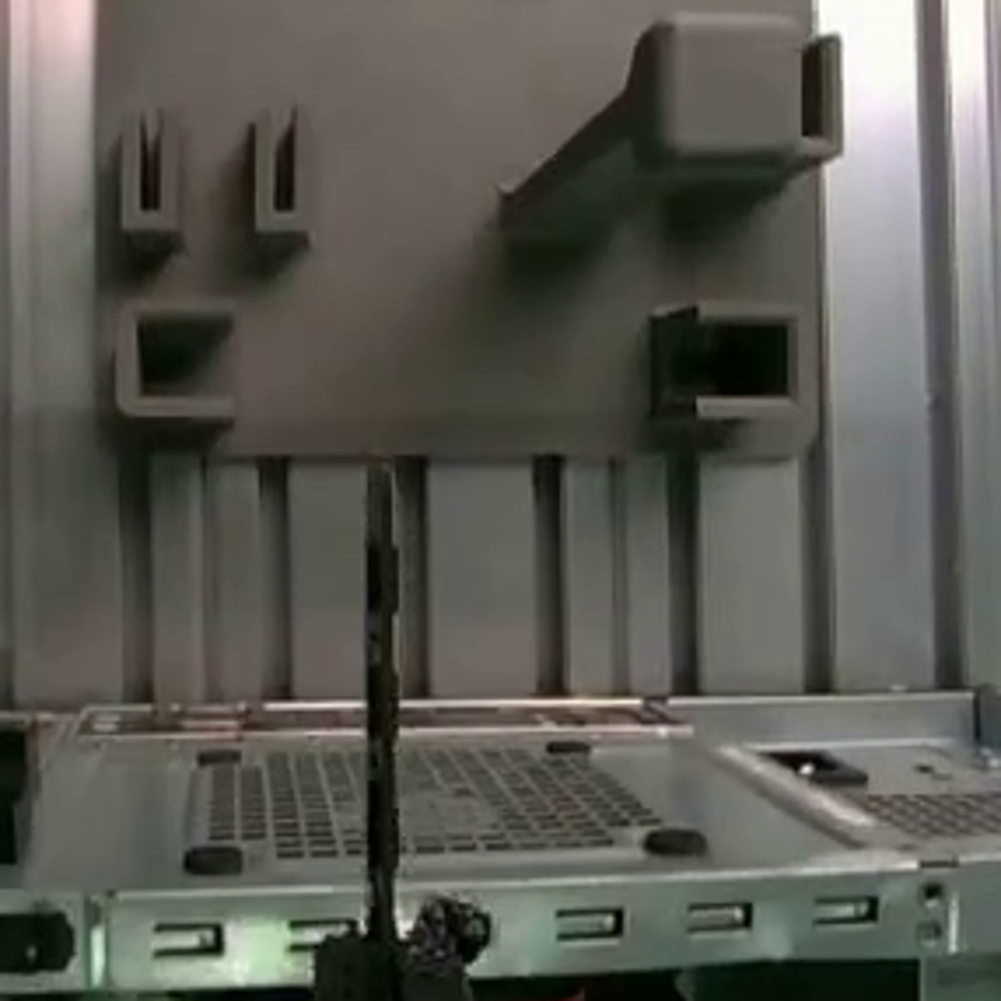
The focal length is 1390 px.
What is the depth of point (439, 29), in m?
0.398
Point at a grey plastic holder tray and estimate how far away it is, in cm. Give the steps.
Position in the image: (470, 85)
Edge pixels: (99, 81), (837, 72)
Size in pixels = sqrt((837 - 99)^2 + (81 - 72)^2) = 738 px
True size ≈ 20.2 cm
Distance from the camera = focal length * true size / size in pixels = 1390 * 20.2 / 738 = 38.0 cm
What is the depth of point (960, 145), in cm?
41.1
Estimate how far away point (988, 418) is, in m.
0.410
